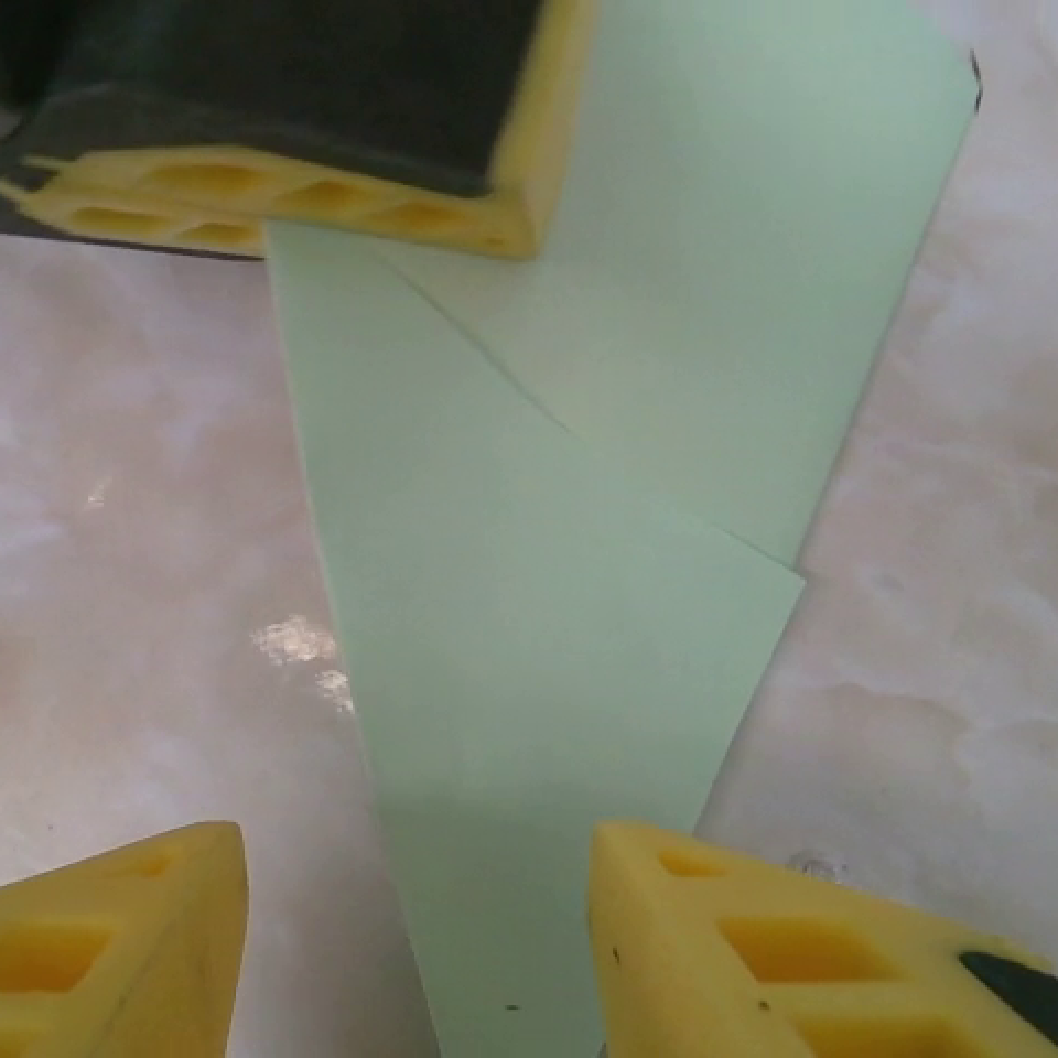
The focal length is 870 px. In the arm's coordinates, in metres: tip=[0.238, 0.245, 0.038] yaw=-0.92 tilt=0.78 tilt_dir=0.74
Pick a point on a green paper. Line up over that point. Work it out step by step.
Green paper: pixel (556, 638)
Where the gripper would land: (434, 858)
Error right in the image ≈ 0.019 m
Error up in the image ≈ 0.031 m
Image right, in the arm's axes = (cos(yaw), sin(yaw)) = (cos(-0.92), sin(-0.92)) = (0.606, -0.796)
Image up, in the arm's axes = (-sin(yaw), cos(yaw)) = (0.796, 0.606)
Move = error right * image right + error up * image up = 0.019 * (0.606, -0.796) + 0.031 * (0.796, 0.606) = (0.036, 0.004) m
Target = tip + move = (0.238, 0.245) + (0.036, 0.004) = (0.274, 0.249) m
Length of the move = sqrt(0.036^2 + 0.004^2) = 0.036 m
Lined up before the move (within 0.02 m)? 0.036 >= 0.02, so no
